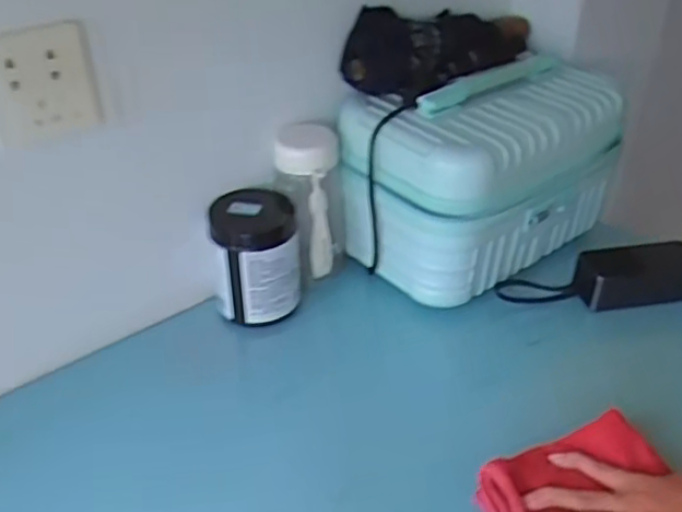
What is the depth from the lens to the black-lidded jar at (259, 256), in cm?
72.8
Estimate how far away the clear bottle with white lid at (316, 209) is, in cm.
75.6
